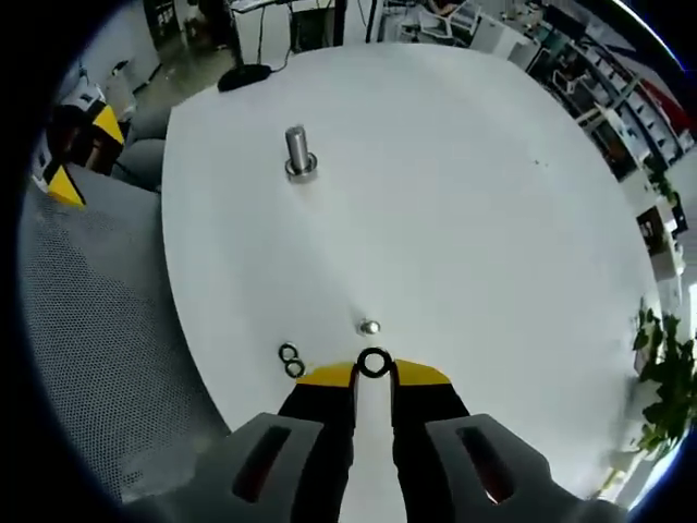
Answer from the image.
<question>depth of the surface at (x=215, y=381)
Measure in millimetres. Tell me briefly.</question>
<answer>The camera sees the surface at (x=215, y=381) at a depth of 169 mm.</answer>
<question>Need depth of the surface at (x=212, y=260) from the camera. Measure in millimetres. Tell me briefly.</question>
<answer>The surface at (x=212, y=260) has a depth from the camera of 205 mm.</answer>
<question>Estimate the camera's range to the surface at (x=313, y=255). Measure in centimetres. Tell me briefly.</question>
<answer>The camera is separated from the surface at (x=313, y=255) by 21.9 cm.</answer>
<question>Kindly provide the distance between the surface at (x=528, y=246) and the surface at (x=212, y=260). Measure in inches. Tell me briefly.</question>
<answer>The surface at (x=212, y=260) lies at a distance from the surface at (x=528, y=246) of about 15.1 in.</answer>
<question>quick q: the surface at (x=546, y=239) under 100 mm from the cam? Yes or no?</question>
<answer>no</answer>
